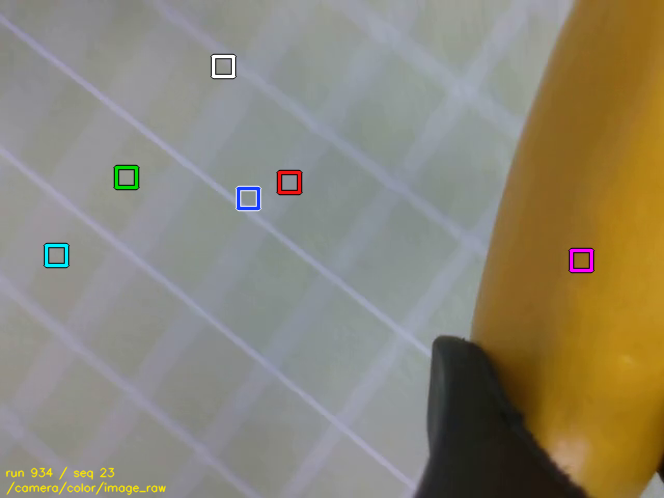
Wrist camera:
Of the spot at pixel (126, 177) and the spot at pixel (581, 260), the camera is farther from the spot at pixel (126, 177).
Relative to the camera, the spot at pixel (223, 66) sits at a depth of 11.5 inches.
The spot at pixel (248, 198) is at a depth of 11.4 inches.
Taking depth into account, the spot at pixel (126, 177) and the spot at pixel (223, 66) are 2.8 inches apart.
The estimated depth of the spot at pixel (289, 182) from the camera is 11.2 inches.
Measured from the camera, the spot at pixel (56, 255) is 12.2 inches away.
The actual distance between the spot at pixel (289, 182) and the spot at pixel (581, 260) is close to 8.0 inches.
